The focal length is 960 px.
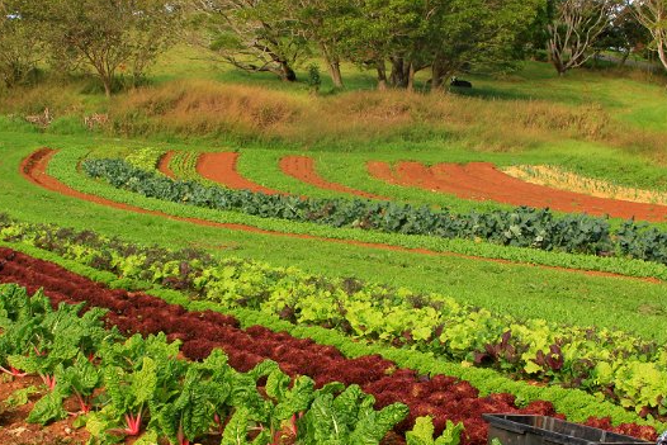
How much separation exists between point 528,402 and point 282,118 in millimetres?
32462

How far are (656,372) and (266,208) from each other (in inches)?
578

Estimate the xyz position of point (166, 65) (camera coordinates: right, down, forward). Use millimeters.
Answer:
(-9740, -9183, 56174)

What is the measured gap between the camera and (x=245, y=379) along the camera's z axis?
6.75 metres

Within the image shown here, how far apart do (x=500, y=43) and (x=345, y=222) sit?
2863cm

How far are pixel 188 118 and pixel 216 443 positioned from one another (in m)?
31.6

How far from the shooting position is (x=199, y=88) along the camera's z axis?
136 feet

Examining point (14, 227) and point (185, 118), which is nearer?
point (14, 227)

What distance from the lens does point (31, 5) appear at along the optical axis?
4200 cm

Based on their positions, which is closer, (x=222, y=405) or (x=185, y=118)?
(x=222, y=405)

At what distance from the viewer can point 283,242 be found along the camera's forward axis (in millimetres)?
17355

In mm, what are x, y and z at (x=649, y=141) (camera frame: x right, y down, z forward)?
(12764, -3275, 38914)

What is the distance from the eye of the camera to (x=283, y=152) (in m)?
34.8

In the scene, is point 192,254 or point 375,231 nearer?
point 192,254

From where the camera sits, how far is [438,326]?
946 centimetres

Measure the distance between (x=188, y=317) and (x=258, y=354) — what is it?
4.93 ft

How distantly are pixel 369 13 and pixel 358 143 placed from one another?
8689 mm

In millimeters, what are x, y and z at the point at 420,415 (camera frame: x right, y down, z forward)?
(659, 1462, 7307)

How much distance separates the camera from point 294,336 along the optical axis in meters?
9.74

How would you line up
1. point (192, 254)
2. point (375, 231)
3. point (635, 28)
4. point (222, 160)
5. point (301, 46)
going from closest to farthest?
point (192, 254)
point (375, 231)
point (222, 160)
point (301, 46)
point (635, 28)

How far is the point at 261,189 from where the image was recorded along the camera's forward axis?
26522 millimetres

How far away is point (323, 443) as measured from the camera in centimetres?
593

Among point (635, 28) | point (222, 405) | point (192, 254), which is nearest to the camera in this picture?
point (222, 405)
